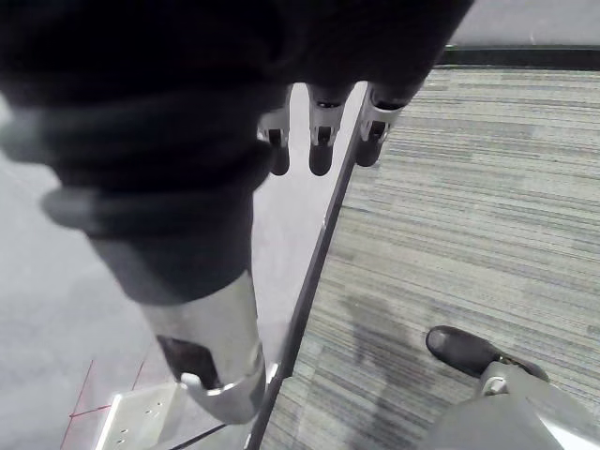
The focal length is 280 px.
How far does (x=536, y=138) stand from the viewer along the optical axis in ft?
1.91

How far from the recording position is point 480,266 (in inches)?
21.98

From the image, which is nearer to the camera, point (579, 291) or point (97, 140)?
point (97, 140)

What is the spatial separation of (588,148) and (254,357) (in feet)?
2.55

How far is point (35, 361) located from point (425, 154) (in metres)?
0.74

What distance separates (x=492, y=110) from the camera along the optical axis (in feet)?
2.06

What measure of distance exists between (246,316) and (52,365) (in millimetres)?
272

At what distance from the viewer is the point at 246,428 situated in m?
0.54

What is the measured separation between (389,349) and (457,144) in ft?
1.55

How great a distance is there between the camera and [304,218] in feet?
1.84

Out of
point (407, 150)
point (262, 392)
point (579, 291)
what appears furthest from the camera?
point (407, 150)

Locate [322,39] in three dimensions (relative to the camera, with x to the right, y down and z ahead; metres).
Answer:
(0.005, -0.035, 0.051)

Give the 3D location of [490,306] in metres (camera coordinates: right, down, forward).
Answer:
(0.376, 0.134, 0.534)

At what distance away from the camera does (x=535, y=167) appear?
0.57 m

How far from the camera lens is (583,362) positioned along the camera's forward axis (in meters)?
0.46

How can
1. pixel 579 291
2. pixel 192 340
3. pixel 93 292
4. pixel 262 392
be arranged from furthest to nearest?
pixel 579 291
pixel 93 292
pixel 262 392
pixel 192 340

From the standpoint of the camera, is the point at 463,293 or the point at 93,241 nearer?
the point at 93,241

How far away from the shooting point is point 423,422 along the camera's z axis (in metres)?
0.53

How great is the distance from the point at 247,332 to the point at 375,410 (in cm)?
61.0

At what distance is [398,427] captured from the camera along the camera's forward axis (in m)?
0.54

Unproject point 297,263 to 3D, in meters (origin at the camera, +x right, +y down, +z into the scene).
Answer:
(0.012, 0.058, 0.575)

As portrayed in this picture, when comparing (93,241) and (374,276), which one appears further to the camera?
(374,276)

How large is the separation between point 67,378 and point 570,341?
71.1cm
